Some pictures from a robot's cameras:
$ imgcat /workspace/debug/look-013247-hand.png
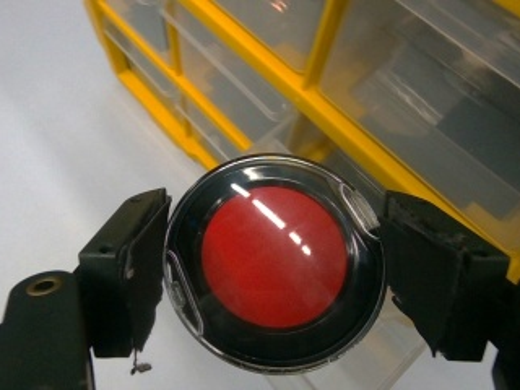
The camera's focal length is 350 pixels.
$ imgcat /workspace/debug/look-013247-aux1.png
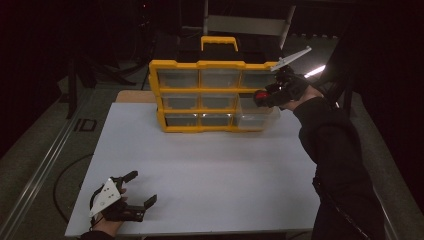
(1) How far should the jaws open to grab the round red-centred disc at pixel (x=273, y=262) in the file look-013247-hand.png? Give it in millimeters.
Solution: ~33mm
